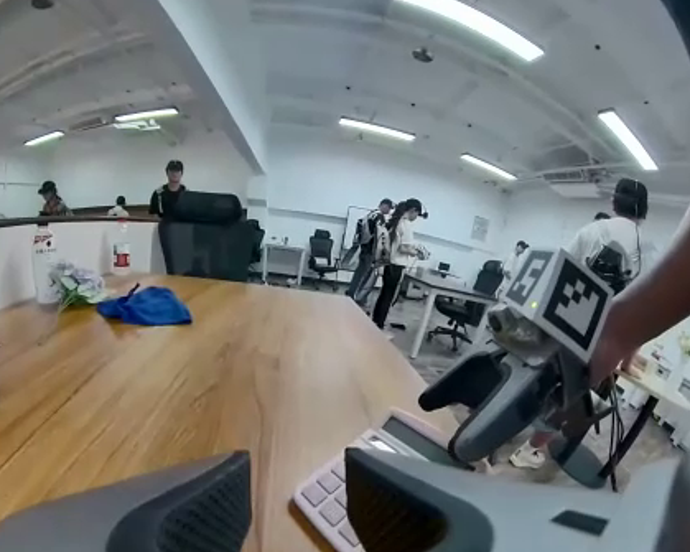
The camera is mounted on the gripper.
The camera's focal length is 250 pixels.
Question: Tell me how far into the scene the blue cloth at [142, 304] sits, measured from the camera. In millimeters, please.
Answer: 440 millimeters

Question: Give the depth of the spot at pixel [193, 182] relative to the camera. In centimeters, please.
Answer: 424.6 centimeters

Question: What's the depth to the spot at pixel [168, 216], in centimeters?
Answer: 110.6 centimeters

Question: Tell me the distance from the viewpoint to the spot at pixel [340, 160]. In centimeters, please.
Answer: 481.6 centimeters

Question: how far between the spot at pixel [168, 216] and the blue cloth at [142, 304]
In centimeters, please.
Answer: 89.1 centimeters

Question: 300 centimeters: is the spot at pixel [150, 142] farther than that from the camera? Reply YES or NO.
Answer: YES

